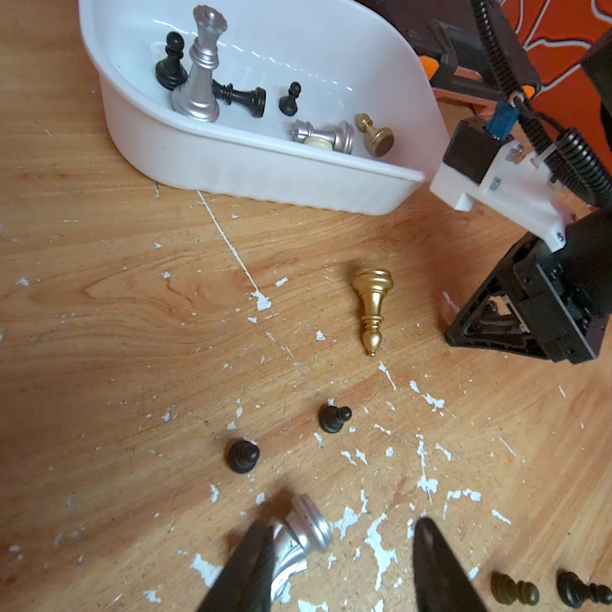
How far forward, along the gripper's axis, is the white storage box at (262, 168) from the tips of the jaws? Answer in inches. around 7.2 in
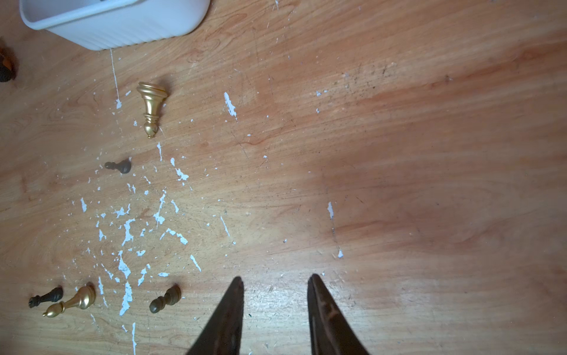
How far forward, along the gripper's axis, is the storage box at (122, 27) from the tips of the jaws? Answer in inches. around 7.7 in
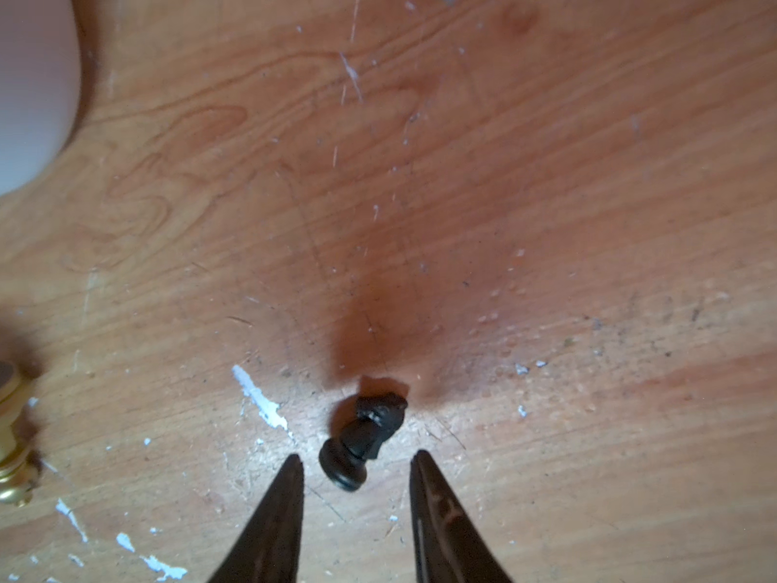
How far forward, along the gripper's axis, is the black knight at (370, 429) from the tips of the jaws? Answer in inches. around 0.6 in
